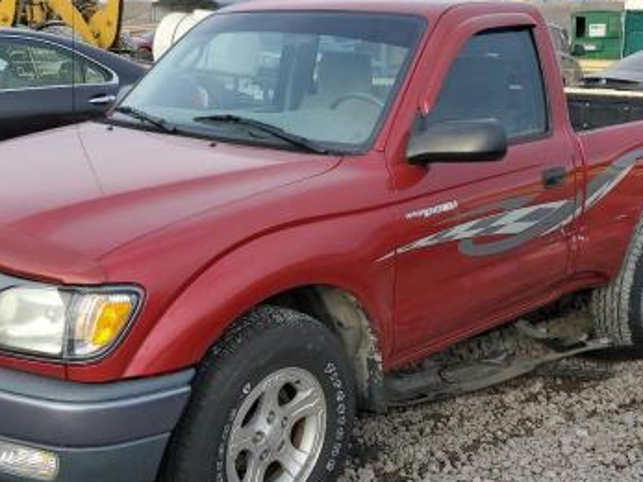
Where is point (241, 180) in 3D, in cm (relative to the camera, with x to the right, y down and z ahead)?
(-27, -20, 316)

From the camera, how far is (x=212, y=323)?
2804 mm

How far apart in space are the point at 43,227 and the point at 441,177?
155 cm

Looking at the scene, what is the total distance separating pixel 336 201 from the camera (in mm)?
3220

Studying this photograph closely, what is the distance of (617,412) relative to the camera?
4501 millimetres

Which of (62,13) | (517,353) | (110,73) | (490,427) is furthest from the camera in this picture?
(62,13)

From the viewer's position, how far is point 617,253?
193 inches

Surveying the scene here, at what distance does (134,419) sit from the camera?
8.71 feet

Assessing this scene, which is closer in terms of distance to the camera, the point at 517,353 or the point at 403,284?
the point at 403,284

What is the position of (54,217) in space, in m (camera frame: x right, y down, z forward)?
(-0.81, -0.07, 2.83)

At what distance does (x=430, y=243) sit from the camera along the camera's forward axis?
3.59 meters

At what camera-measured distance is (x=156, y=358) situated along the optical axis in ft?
8.83

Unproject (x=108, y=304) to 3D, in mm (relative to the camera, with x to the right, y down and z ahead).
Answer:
(-601, 180, 2634)

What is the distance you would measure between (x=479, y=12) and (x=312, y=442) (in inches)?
77.5

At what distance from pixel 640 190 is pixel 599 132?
0.49 meters

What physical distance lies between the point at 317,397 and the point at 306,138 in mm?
992

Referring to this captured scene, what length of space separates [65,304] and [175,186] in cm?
63

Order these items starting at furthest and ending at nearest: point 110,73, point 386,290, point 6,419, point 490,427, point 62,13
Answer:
1. point 62,13
2. point 110,73
3. point 490,427
4. point 386,290
5. point 6,419

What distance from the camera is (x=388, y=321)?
350cm

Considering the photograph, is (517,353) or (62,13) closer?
(517,353)

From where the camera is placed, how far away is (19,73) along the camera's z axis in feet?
24.3

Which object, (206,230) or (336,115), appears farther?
(336,115)

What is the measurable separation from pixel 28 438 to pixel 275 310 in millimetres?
894
